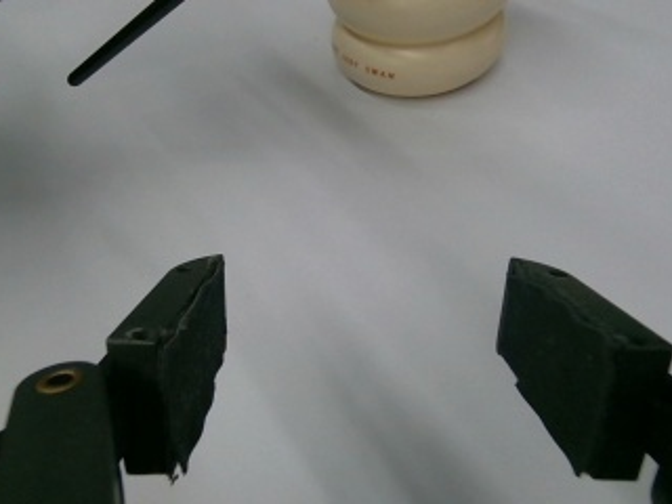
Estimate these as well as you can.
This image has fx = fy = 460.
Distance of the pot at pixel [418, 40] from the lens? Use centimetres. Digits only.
23.4

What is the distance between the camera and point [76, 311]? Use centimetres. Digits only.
20.6

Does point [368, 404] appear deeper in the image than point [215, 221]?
nope

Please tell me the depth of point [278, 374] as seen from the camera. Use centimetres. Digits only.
17.7

